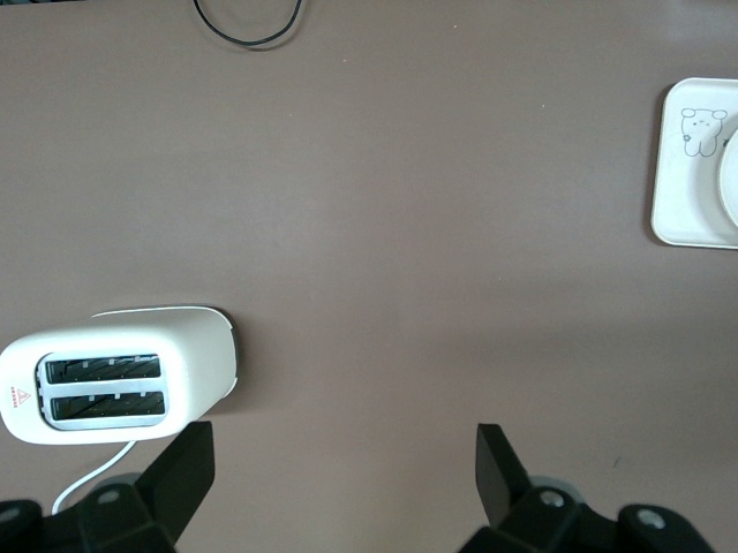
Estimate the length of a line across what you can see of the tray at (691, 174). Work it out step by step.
Real size: about 22.6 cm
Opposite edges: (694, 77), (694, 247)
Size in the image = 247 - 77 = 170 px
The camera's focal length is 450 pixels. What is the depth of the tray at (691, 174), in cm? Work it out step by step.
Distance = focal length * real size / size in the image = 450 * 22.6 / 170 = 59.8 cm
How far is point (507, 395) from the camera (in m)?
0.63
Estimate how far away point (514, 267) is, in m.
0.62
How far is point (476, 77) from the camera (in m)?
0.60
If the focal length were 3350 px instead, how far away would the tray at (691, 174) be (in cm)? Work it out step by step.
Distance = focal length * real size / size in the image = 3350 * 22.6 / 170 = 445.4 cm
